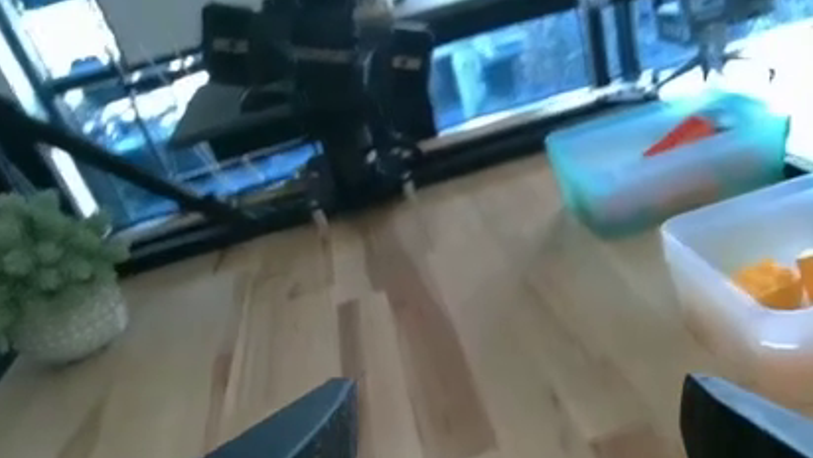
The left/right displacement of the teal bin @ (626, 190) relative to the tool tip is 117mm to the right.
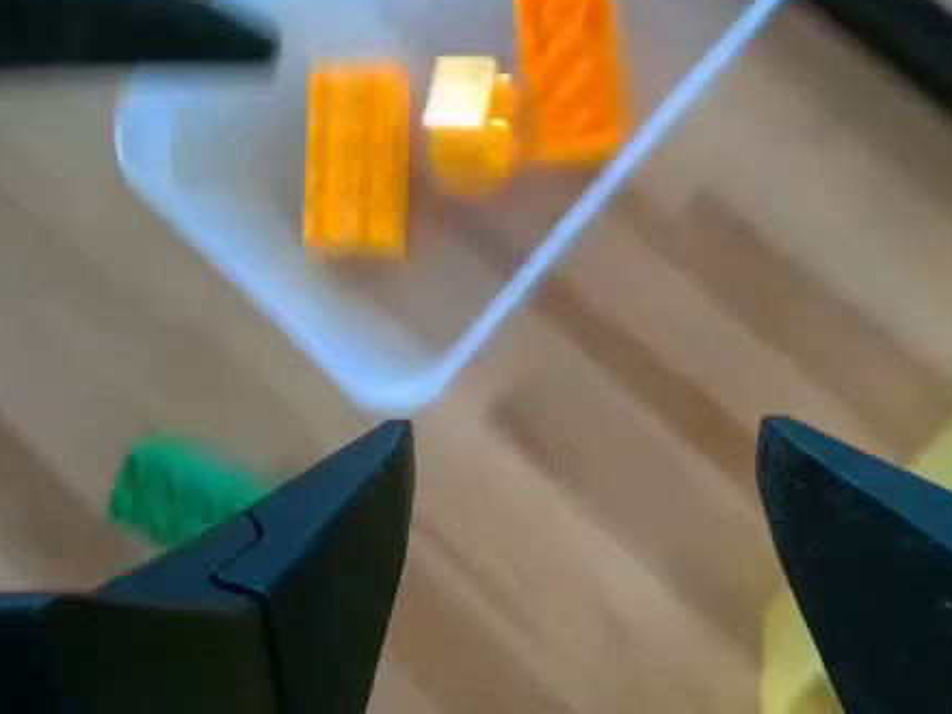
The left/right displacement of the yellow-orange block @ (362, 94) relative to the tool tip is 67mm to the left.
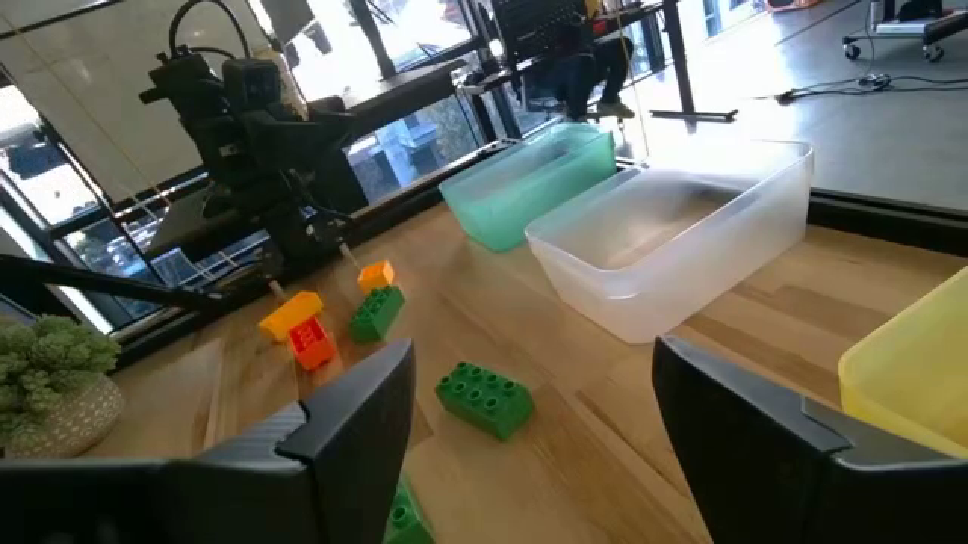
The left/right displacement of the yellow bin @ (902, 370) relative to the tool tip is 154mm to the right.
